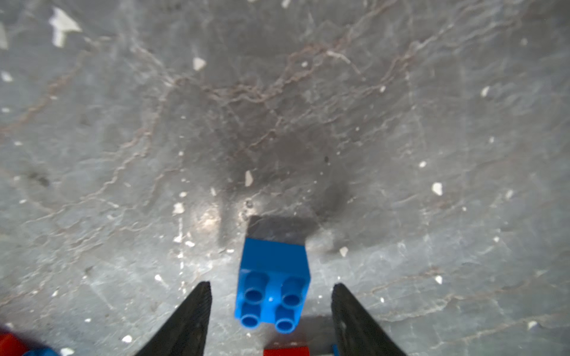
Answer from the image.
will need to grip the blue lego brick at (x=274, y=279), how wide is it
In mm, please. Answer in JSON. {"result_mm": 30}
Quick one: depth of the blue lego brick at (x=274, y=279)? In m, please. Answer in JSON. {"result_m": 0.09}
